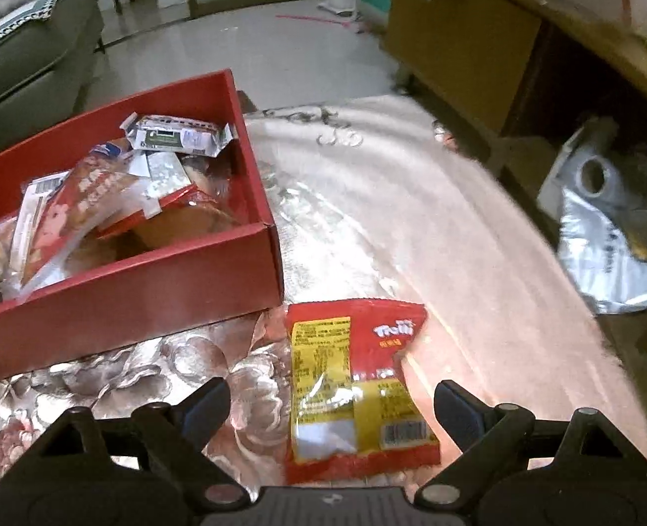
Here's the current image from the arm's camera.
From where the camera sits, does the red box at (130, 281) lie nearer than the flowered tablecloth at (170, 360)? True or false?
true
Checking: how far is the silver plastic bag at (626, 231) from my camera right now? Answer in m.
0.363 meters
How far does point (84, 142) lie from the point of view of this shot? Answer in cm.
25.6 centimeters
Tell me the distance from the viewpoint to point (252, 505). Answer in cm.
5.4 centimeters
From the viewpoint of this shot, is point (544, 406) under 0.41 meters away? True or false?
true
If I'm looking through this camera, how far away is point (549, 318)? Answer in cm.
21.5 centimeters
